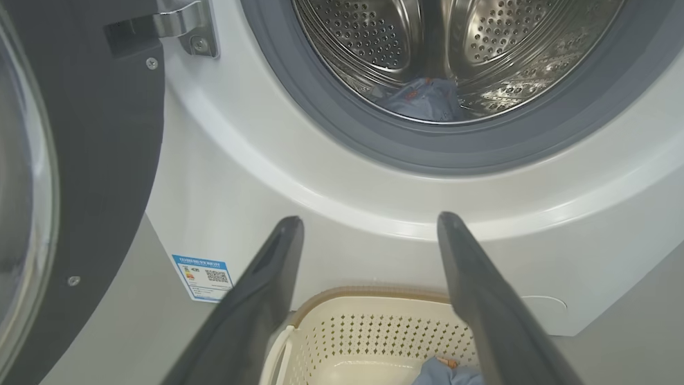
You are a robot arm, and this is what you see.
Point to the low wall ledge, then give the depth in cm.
The camera can't see the low wall ledge from here.
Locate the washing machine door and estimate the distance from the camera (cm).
(111,129), 21.0cm
